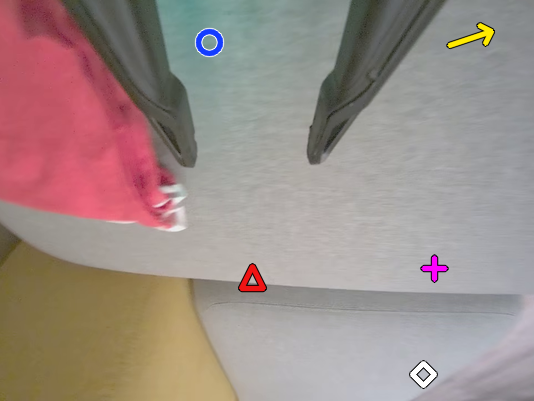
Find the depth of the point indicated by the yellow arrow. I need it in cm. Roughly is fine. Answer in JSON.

{"value_cm": 11}

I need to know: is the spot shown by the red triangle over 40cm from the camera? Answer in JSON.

{"value": false}

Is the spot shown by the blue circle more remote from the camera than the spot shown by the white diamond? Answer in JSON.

{"value": false}

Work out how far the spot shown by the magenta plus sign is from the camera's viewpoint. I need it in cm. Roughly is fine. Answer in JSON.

{"value_cm": 26}

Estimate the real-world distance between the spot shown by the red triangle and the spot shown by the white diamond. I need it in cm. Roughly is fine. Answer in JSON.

{"value_cm": 51}

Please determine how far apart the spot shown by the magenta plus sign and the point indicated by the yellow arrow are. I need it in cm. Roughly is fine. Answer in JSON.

{"value_cm": 21}

